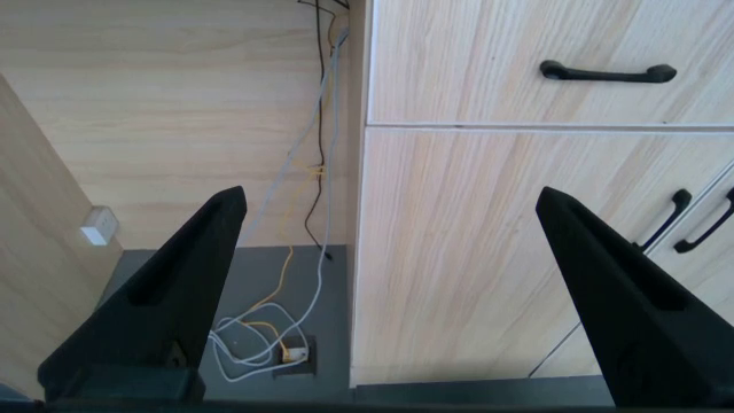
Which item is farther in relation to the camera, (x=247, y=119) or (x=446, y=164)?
(x=247, y=119)

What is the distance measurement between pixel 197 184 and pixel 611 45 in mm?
1020

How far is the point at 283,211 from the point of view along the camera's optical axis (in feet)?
3.862

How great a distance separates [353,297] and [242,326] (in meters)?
0.622

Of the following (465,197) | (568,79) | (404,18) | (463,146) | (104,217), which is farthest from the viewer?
(104,217)

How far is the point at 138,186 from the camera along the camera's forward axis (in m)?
1.095

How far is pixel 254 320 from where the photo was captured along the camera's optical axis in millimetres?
1142

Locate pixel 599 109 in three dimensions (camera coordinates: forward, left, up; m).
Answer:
(0.364, -0.219, 0.110)

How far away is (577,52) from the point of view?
0.324 m

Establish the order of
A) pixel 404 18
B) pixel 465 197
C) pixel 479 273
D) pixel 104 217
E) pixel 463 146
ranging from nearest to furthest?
pixel 404 18 < pixel 463 146 < pixel 465 197 < pixel 479 273 < pixel 104 217

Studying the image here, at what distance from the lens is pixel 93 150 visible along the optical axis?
100.3 centimetres

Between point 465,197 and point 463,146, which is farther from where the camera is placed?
point 465,197

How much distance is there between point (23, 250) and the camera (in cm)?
92.1

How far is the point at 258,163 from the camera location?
1043 mm

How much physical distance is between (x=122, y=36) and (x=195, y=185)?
0.407 meters

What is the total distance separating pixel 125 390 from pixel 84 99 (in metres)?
1.073

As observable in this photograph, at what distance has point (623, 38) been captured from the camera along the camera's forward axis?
0.316 meters

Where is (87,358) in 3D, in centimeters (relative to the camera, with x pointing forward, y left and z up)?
(7.2, 4.9, -2.3)

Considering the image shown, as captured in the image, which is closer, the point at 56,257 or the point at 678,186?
the point at 678,186

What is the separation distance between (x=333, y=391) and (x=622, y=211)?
0.819m

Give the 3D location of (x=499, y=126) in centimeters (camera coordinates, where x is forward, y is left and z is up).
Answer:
(37.7, -13.0, 9.6)

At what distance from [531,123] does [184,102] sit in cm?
81.0

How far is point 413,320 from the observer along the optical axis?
0.661 m
